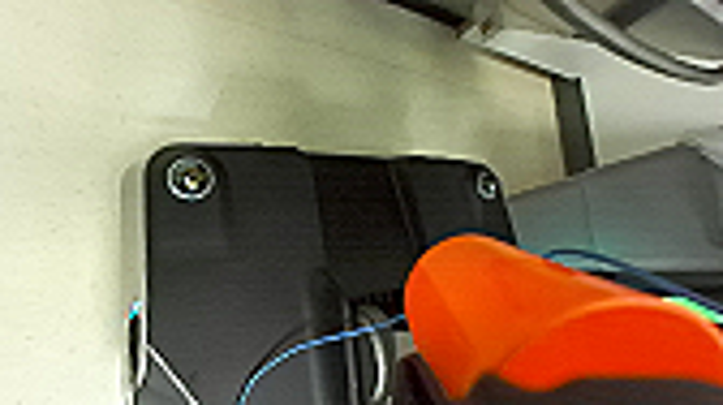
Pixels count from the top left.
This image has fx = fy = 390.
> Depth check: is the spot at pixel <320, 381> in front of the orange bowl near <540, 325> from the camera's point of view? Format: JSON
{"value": false}
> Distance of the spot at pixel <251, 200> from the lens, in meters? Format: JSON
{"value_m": 0.531}
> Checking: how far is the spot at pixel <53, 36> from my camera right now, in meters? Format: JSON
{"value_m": 0.717}
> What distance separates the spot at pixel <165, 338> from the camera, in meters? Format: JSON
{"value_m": 0.439}
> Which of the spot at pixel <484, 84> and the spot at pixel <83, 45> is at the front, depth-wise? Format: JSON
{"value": "spot at pixel <83, 45>"}
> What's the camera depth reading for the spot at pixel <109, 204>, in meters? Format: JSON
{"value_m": 0.704}
